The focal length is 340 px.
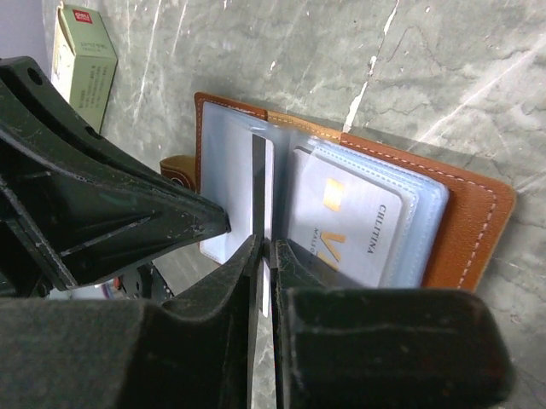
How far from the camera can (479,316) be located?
1.28 inches

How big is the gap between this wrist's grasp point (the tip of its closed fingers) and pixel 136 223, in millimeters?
69

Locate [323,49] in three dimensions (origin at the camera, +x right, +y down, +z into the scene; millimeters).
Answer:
(17, -58, 128)

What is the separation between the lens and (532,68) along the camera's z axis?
0.273 ft

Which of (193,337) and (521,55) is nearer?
(193,337)

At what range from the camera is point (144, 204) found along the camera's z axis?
0.531ft

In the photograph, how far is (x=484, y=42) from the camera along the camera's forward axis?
0.294 feet

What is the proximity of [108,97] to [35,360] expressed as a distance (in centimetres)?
33.5

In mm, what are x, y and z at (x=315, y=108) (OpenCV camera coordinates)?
(15, -38, 136)

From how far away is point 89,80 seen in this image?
0.933ft

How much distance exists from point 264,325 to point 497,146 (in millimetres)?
151

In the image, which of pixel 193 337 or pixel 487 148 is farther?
pixel 487 148

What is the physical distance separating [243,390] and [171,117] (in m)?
0.190

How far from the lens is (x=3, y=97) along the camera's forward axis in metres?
0.125

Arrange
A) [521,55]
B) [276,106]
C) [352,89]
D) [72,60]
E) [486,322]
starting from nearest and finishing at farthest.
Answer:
[486,322] < [521,55] < [352,89] < [276,106] < [72,60]

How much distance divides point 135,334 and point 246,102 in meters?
0.149

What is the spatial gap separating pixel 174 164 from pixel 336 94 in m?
0.112

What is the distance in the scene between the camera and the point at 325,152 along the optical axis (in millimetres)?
123

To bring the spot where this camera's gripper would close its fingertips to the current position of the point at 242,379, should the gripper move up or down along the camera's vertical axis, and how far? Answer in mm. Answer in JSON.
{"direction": "down", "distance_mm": 26}

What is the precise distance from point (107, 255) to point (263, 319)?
0.302ft

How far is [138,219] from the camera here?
6.50 inches

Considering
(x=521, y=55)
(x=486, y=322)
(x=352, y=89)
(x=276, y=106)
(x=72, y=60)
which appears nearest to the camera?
(x=486, y=322)

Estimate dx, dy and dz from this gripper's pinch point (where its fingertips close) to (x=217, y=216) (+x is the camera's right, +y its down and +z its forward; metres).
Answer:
(-0.030, -0.009, 0.028)

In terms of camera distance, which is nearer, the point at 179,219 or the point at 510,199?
the point at 510,199

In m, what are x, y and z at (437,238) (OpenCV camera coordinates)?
(0.047, 0.011, 0.100)

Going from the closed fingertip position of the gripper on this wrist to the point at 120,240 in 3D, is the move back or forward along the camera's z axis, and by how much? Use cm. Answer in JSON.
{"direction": "forward", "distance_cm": 1.9}

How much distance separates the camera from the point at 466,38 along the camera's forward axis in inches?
3.65
